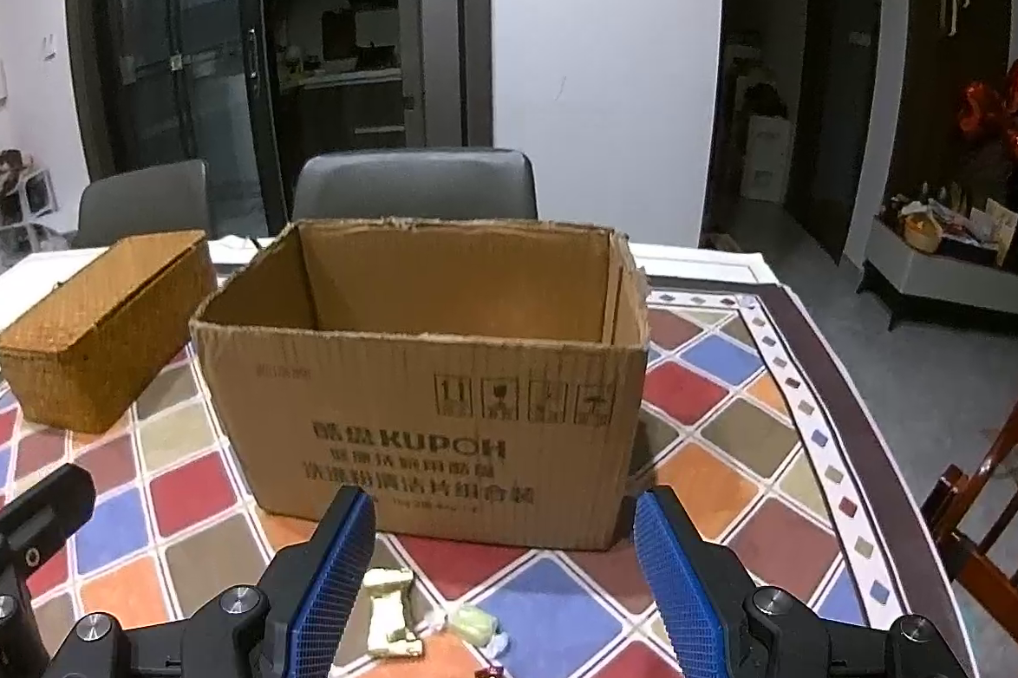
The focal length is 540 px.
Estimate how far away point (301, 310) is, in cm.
38.0
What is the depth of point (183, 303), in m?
0.503
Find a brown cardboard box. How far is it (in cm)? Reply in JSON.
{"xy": [455, 369], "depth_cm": 23.5}
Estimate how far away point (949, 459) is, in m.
1.262
